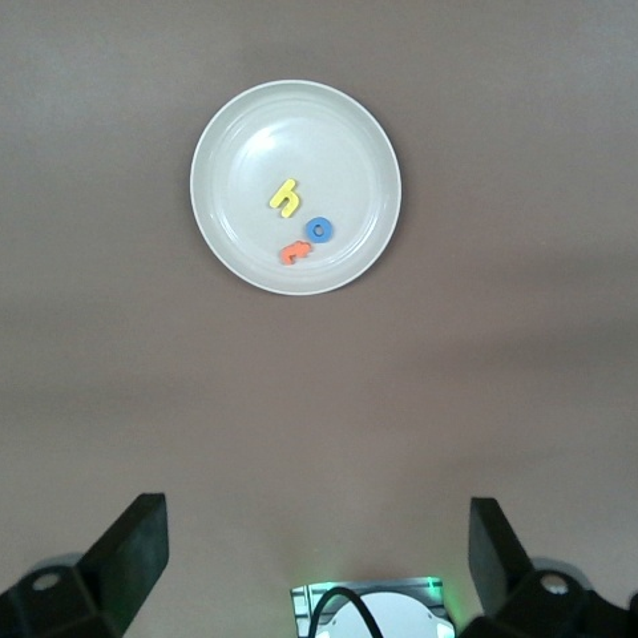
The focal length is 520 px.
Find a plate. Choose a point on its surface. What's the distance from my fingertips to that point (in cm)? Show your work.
Where the fingertips would meet: at (323, 508), depth ≈ 16.4 cm
Plate: at (302, 132), depth ≈ 48.5 cm
Forward = object depth - fingertip depth = 48.5 - 16.4 = 32.1 cm
Right of the fingertips ≈ -4.1 cm
Down from the fingertips ≈ -23.8 cm
Distance = sqrt(forward^2 + right^2 + down^2) = sqrt(32.1^2 + (-4.1)^2 + (-23.8)^2) = 40.2 cm
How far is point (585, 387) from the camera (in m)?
0.580
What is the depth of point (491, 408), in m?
0.587
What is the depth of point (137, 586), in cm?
12.9
